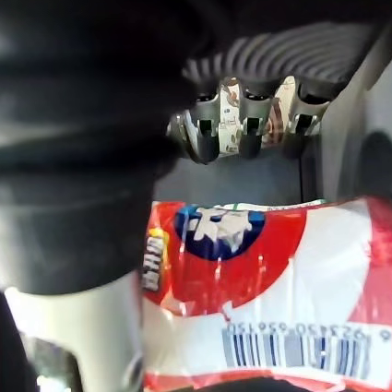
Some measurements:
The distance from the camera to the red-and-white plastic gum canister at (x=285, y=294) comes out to 8.4 centimetres.
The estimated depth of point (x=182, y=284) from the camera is 9.0 centimetres.
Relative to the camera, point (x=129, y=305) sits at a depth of 7.1 centimetres.
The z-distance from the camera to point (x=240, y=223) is 9.4 centimetres.
